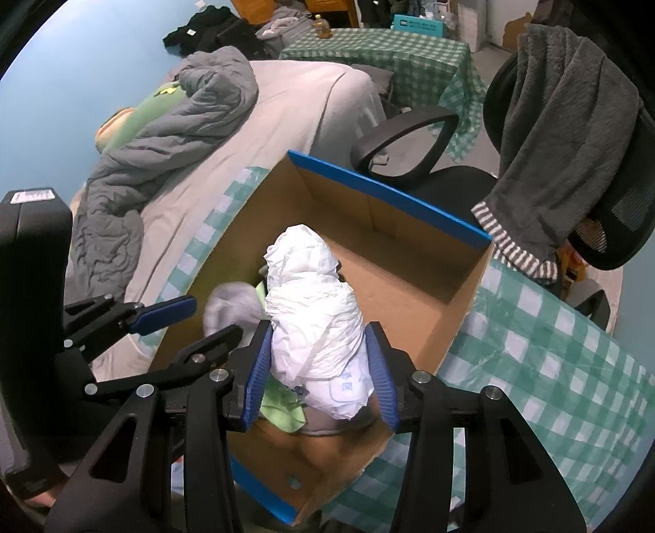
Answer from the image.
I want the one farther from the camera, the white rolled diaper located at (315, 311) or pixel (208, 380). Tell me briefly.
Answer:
The white rolled diaper located at (315, 311), by depth.
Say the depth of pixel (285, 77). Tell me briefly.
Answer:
It's roughly 35.8 inches from the lens.
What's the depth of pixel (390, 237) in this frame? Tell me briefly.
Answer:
It's roughly 11.6 inches from the lens.
